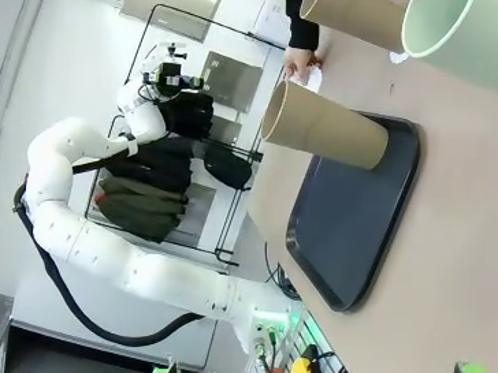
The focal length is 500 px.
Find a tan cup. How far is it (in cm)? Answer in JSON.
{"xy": [304, 120], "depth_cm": 60.4}
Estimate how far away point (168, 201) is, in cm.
414.3
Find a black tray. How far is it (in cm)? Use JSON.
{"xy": [346, 212], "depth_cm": 72.0}
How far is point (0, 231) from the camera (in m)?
4.033
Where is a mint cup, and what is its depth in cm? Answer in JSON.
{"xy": [471, 23], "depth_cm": 27.4}
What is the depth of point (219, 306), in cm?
111.6
